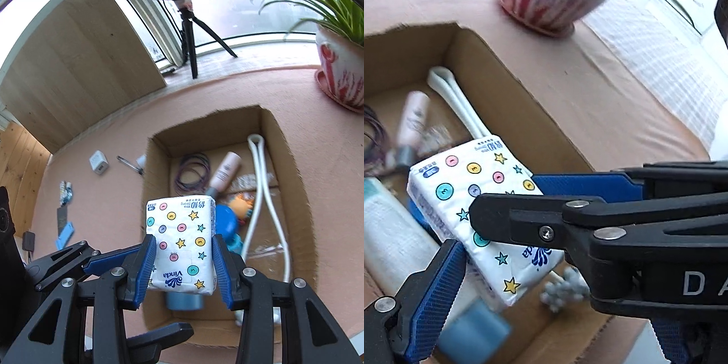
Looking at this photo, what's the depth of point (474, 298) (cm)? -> 16.0 centimeters.
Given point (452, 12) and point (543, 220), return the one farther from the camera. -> Point (452, 12).
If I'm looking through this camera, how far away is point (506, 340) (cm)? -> 18.4 centimeters.
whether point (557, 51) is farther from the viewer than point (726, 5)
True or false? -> True.
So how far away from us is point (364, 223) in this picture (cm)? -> 15.3 centimeters.
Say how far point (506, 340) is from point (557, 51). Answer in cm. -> 37.7 centimeters.
